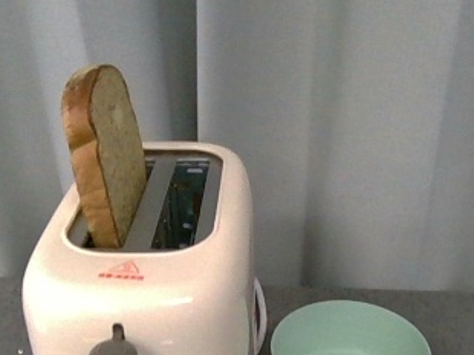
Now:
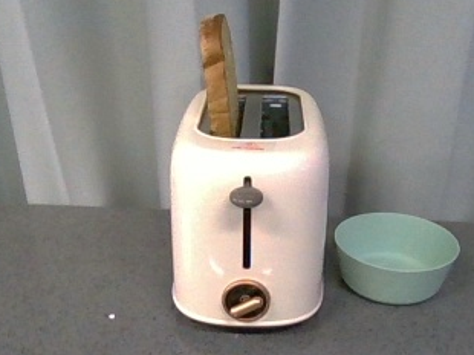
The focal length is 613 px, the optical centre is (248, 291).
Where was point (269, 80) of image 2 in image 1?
[195, 128]
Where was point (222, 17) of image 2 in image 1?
[99, 72]
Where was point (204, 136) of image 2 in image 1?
[70, 252]
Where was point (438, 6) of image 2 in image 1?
[405, 37]
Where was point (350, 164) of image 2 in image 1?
[305, 220]
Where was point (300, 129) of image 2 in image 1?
[208, 227]
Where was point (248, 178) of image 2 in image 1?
[119, 325]
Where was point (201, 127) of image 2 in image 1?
[72, 232]
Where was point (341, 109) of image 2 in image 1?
[288, 161]
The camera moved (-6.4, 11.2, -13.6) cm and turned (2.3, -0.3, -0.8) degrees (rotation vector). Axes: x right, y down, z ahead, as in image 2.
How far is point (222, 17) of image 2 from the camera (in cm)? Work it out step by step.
In image 1: (99, 72)
Lens distortion: small
Without the rotation = (99, 72) rotated by (-2.3, 0.3, 0.8) degrees = (107, 98)
Parallax in x = 107 - 222 = -115 px
Pixels from centre = 107 - 248 = -141 px
Depth = (focal length * move right - pixels from centre * move ahead) / parallax = (613 * (-6.4) - (-141) * (-13.6)) / (-115) = (-3923.2 - 1917.6) / (-115) = -5840.8 / (-115) = 50.8 cm
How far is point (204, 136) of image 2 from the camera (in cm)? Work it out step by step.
In image 1: (70, 252)
Lens distortion: small
Without the rotation = (70, 252) rotated by (-2.3, 0.3, 0.8) degrees = (74, 274)
Parallax in y = 274 - 136 = 138 px
Pixels from centre = 274 - 291 = -17 px
Depth = (focal length * move down - pixels from centre * move ahead) / parallax = (613 * 11.2 - (-17) * (-13.6)) / 138 = (6865.6 - 231.2) / 138 = 6634.4 / 138 = 48.1 cm
